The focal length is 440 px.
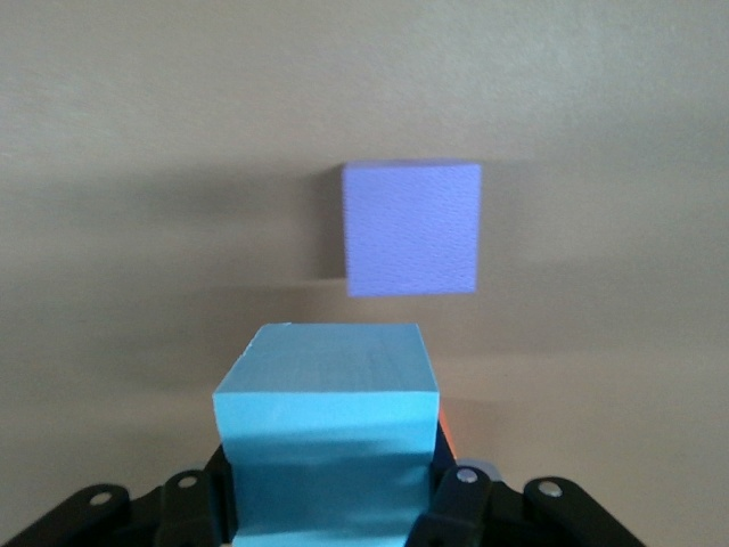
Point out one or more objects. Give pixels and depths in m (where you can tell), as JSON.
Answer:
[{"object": "blue block", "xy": [327, 440], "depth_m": 0.121}, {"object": "orange block", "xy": [448, 437]}, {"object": "purple block", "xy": [411, 228], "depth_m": 0.194}]

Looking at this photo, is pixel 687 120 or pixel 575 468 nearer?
pixel 687 120

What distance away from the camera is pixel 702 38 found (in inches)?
8.95

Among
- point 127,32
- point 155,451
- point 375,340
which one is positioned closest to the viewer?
point 375,340

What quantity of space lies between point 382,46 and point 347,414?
0.19 m

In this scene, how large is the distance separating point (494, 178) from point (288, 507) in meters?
0.20

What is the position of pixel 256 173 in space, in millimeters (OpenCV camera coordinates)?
(-62, -57, 246)

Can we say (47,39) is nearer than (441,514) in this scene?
No

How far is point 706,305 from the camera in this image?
0.906 ft

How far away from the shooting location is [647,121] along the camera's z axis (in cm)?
24.0

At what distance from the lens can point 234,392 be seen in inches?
4.65

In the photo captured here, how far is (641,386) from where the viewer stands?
0.29m

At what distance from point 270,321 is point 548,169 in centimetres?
18.7

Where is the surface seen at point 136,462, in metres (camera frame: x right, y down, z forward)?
(-0.163, 0.132, 0.308)

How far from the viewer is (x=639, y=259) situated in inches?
10.45

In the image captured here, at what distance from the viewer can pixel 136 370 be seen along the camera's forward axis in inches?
11.21

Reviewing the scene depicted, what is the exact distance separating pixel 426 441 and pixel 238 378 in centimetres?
5.6

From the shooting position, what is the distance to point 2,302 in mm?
269
